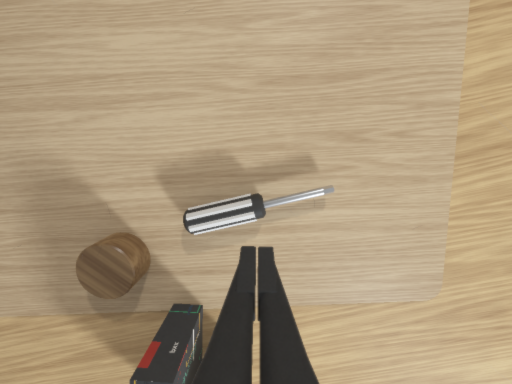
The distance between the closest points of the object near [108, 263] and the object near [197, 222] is 54 mm.
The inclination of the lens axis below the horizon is 80°.
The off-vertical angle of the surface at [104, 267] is 90°.
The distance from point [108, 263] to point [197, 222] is 90 mm.
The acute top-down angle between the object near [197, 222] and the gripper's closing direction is 14°.
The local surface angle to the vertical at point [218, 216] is 83°.
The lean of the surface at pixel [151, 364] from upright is 0°.
